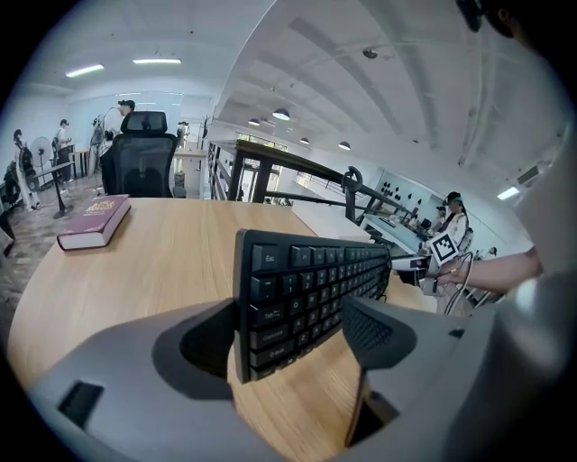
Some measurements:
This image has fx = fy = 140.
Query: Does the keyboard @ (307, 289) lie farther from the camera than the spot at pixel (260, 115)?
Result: No
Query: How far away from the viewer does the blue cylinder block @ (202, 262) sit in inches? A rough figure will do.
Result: Not visible
